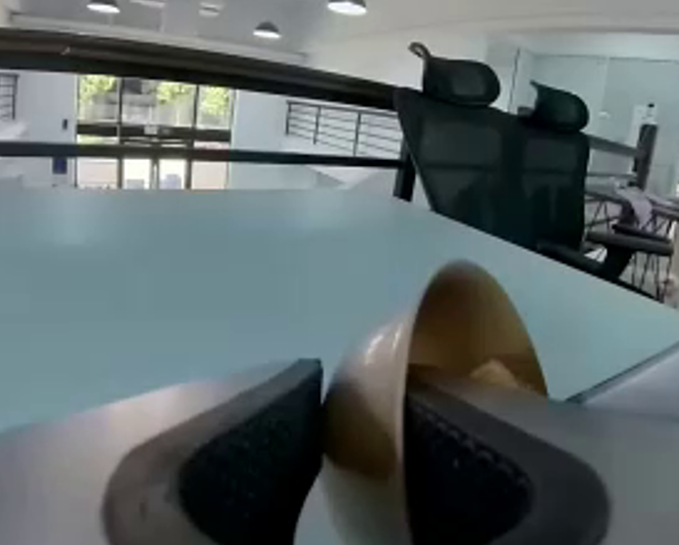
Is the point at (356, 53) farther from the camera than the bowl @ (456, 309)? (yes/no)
yes
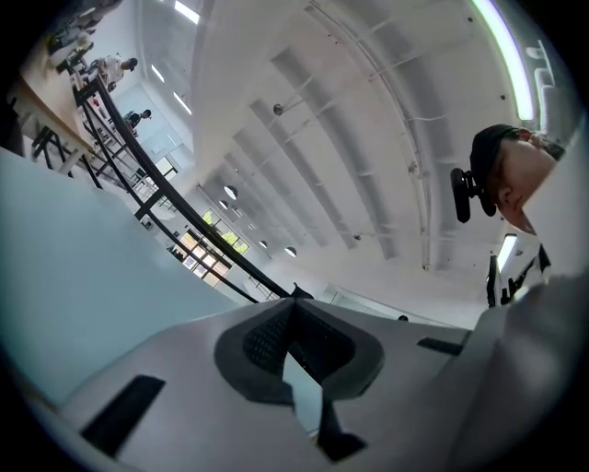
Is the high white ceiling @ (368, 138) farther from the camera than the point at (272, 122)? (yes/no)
no
